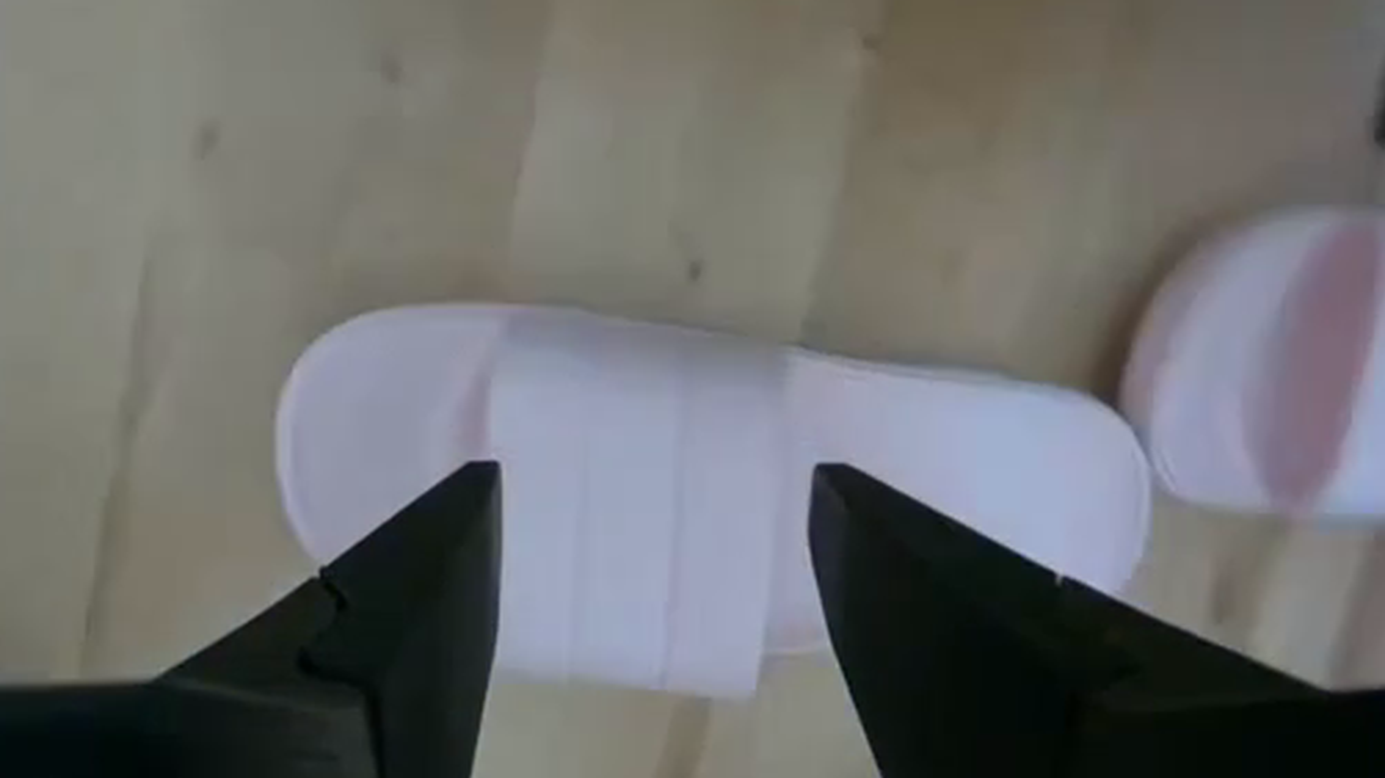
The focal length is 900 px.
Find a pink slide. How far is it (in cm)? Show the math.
Pixel: (1292, 376)
Edge pixels: (1292, 211), (1292, 511)
Apparent span = 511 - 211 = 300 px
Physical span ~ 9.1 cm
Depth = focal length * physical span / apparent span = 900 * 9.1 / 300 = 27.3 cm
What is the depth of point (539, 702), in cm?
26.9
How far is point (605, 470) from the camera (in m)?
0.207
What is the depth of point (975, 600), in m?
0.072
